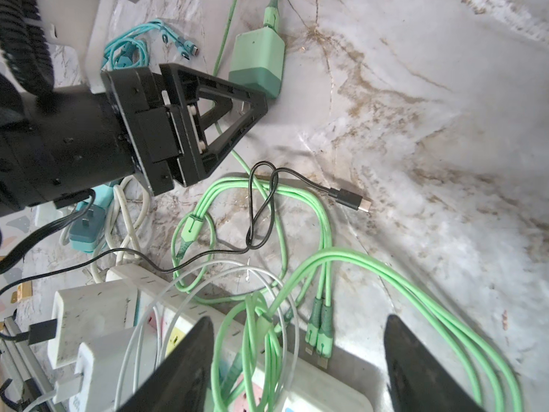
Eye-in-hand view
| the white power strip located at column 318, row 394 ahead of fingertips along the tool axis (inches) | 1 |
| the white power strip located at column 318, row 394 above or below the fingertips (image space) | below |
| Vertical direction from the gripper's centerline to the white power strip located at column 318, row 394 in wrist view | down |
